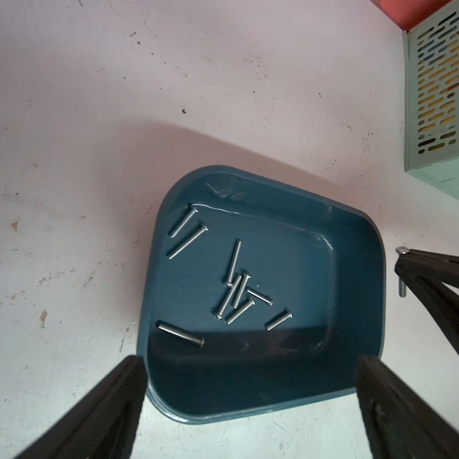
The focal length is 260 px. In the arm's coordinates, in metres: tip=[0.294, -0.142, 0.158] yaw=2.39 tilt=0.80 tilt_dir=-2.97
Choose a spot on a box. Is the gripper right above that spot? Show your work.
Box: pixel (357, 278)
Spot straight below the gripper: (159, 311)
Error right in the picture ~ 0.216 m
Error up in the picture ~ 0.020 m
Picture right, in the arm's axes = (cos(yaw), sin(yaw)) = (cos(2.39), sin(2.39)) = (-0.731, 0.683)
Picture up, in the arm's axes = (-sin(yaw), cos(yaw)) = (-0.683, -0.731)
Move = error right * picture right + error up * picture up = 0.216 * (-0.731, 0.683) + 0.020 * (-0.683, -0.731) = (-0.172, 0.133) m
Target = tip + move = (0.294, -0.142) + (-0.172, 0.133) = (0.122, -0.009) m
Distance to move = sqrt((-0.172)**2 + 0.133**2) = 0.217 m
Lined up (within 0.02 m)? 0.217 >= 0.02, so no
